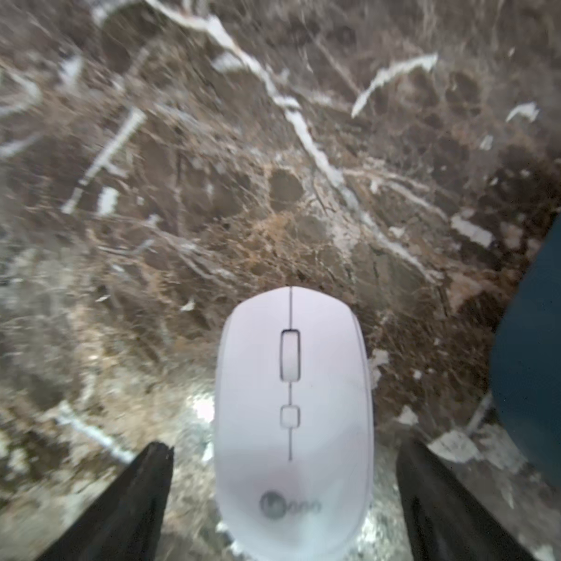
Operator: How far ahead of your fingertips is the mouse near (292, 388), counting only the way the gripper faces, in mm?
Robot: 18 millimeters.
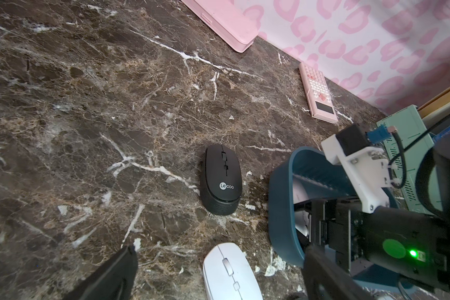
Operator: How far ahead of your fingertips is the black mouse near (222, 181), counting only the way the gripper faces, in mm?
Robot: 130 millimeters.
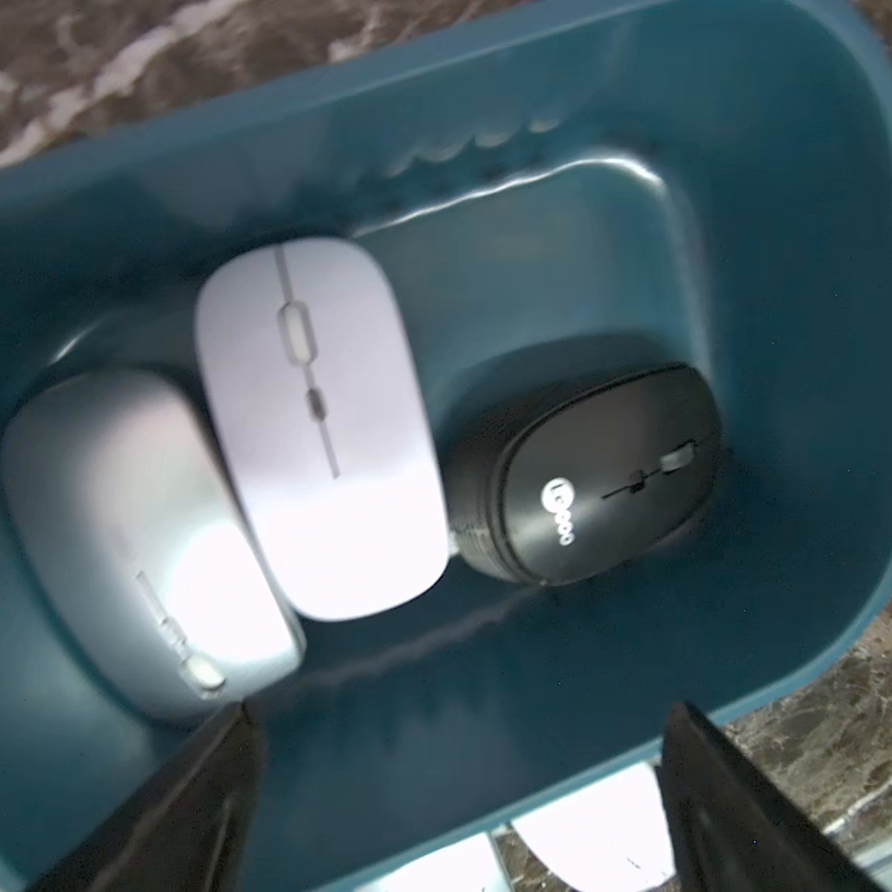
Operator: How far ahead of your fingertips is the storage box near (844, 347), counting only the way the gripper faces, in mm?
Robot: 65 millimeters.
